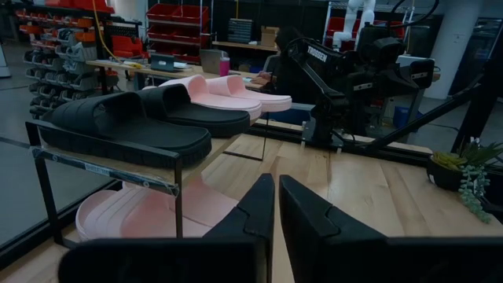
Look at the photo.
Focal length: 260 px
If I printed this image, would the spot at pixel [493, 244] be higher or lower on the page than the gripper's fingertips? lower
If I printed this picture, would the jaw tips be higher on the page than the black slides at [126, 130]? no
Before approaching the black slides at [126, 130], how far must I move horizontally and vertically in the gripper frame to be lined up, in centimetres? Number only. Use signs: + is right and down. [-16.3, 3.3]
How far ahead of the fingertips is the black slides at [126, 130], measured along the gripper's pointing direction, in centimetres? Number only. 19.5
